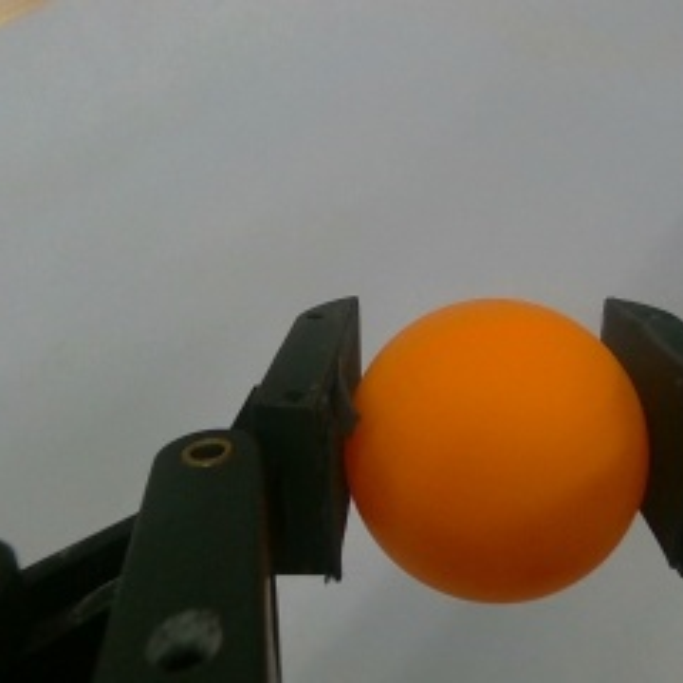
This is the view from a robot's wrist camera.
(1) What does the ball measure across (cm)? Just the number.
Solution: 4
